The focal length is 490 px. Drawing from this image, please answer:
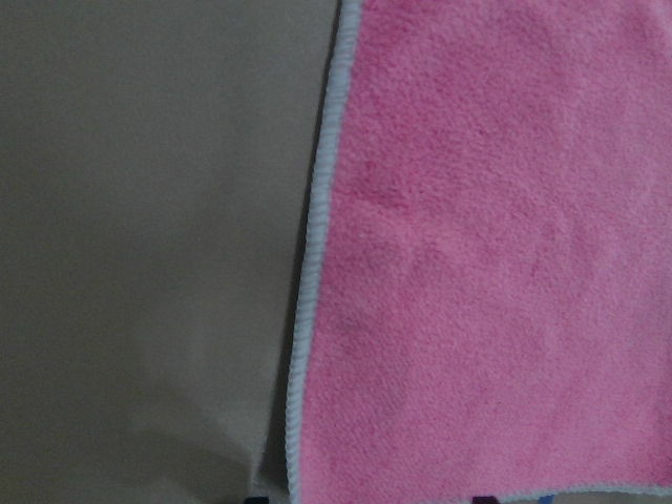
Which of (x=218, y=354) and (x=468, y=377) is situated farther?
(x=468, y=377)

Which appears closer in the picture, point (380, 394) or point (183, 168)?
point (183, 168)

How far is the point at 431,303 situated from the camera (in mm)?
174

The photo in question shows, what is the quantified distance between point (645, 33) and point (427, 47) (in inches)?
4.45

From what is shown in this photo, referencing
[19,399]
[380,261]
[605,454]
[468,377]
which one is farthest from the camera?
[605,454]

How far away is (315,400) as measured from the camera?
0.160 m

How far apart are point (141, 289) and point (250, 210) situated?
3.7cm

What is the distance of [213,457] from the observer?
0.149 meters

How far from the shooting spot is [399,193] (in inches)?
6.41

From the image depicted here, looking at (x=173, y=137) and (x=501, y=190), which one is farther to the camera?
(x=501, y=190)

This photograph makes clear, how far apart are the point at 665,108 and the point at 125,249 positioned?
231mm

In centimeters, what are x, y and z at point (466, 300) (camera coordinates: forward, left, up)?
(18.1, -4.9, -1.7)

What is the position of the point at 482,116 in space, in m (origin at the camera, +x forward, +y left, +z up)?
(0.172, -0.052, 0.049)

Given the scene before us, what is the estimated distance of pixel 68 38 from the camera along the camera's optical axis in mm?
118

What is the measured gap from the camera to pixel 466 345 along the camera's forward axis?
0.184m

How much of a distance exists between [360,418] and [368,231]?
64 mm

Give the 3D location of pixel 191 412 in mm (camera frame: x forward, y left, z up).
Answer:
(145, 43, -47)

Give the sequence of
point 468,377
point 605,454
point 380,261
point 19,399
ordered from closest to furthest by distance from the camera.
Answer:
point 19,399, point 380,261, point 468,377, point 605,454

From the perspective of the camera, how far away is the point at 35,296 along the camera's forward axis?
123 millimetres

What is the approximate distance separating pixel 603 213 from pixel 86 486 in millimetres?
213

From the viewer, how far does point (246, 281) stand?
146 millimetres

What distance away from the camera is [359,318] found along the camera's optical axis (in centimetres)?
16.2

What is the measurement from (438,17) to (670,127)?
13.5cm
